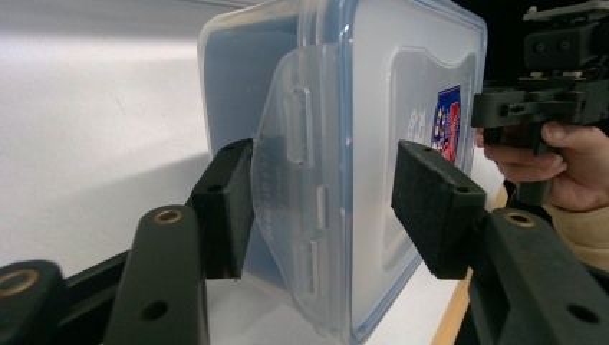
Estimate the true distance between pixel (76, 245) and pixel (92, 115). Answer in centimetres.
6.4 cm

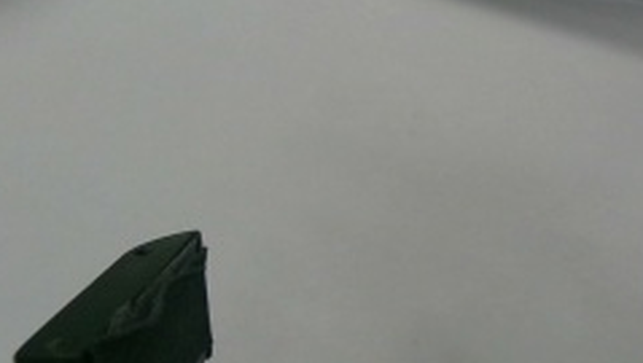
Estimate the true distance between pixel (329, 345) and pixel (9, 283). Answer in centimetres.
8.9 cm

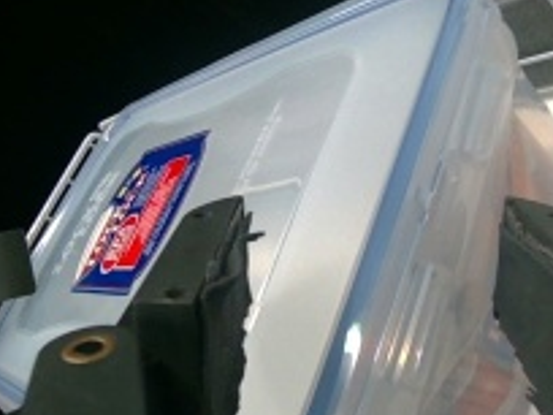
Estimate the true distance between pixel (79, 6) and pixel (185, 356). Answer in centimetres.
112.0 cm

